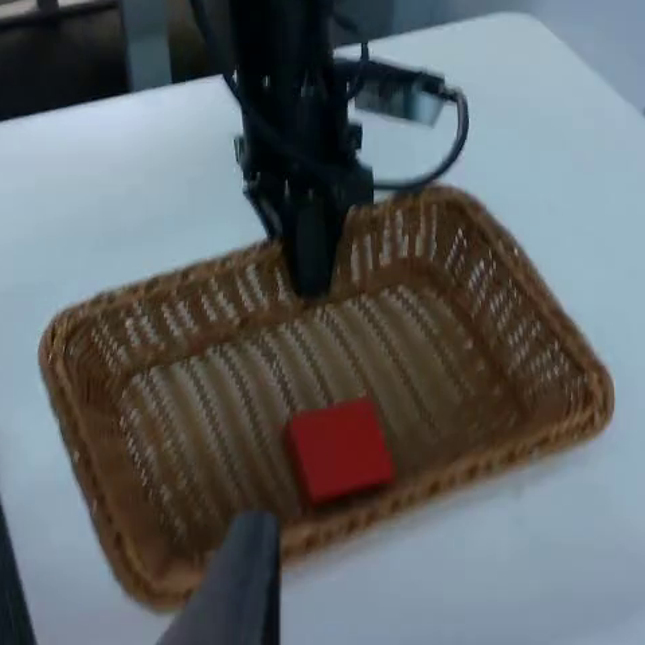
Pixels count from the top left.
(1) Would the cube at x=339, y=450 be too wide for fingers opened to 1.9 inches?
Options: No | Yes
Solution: Yes
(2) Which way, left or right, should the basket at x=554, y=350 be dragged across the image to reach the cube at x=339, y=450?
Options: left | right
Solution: left
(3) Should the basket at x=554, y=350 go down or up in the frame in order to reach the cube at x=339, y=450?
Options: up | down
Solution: down
